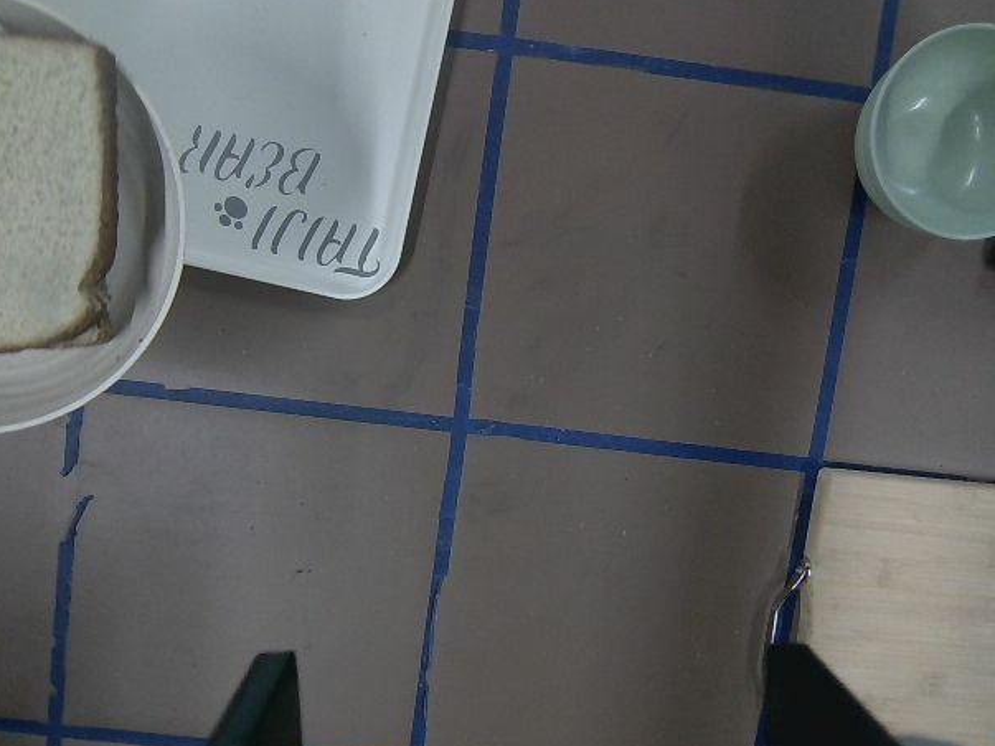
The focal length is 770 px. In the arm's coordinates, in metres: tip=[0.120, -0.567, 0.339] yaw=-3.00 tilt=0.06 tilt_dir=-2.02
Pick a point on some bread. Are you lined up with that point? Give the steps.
Bread: at (28, 185)
Where the gripper would land: (472, 445)
Gap right in the picture ≈ -0.190 m
Gap up in the picture ≈ 0.137 m
Picture right, in the arm's axes = (cos(yaw), sin(yaw)) = (cos(-3.00), sin(-3.00)) = (-0.990, -0.141)
Picture up, in the arm's axes = (-sin(yaw), cos(yaw)) = (0.141, -0.990)
Move = gap right × picture right + gap up × picture up = -0.190 × (-0.990, -0.141) + 0.137 × (0.141, -0.990) = (0.207, -0.109) m
Goal = tip + move = (0.120, -0.567) + (0.207, -0.109) = (0.327, -0.676) m
Distance to move = √(0.207² + (-0.109)²) = 0.234 m
Lined up (within 0.02 m)? 0.234 ≥ 0.02, so no
